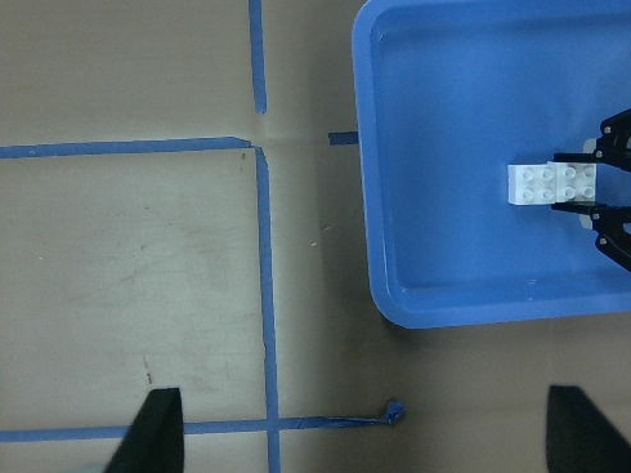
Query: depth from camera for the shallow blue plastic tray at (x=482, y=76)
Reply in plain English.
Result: It's 49.5 centimeters away.
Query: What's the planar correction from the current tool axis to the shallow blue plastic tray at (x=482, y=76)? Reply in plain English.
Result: Move 11.8 centimeters right and 10.4 centimeters up.
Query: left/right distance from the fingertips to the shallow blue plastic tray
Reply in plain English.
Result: Probably 11.8 centimeters right.
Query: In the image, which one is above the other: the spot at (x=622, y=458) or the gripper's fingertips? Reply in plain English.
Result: The gripper's fingertips appear above the spot at (x=622, y=458) in the image.
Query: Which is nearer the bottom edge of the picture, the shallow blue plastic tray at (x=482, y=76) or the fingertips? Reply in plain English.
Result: The fingertips are nearer the bottom of the picture than the shallow blue plastic tray at (x=482, y=76).
